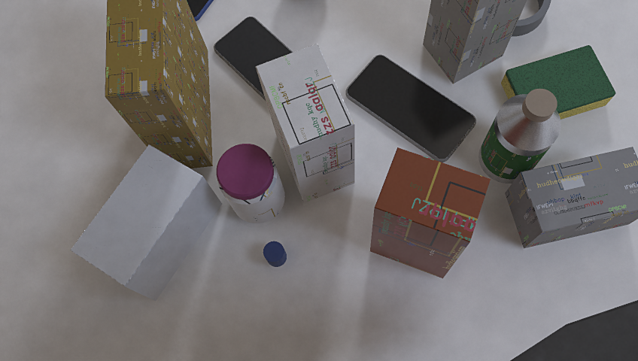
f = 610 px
What's the distance to the phone located at [411, 107] from the camera position? Round it.
Somewhere near 75 centimeters.
What's the distance to the sponge located at [564, 80] from the camera position? Round it.
Somewhere near 72 centimeters.
What's the distance to point [433, 128] from the camera position? Round it.
Somewhere near 74 centimeters.
What's the distance to the box located at [575, 197] from the camera position? Round it.
Somewhere near 63 centimeters.
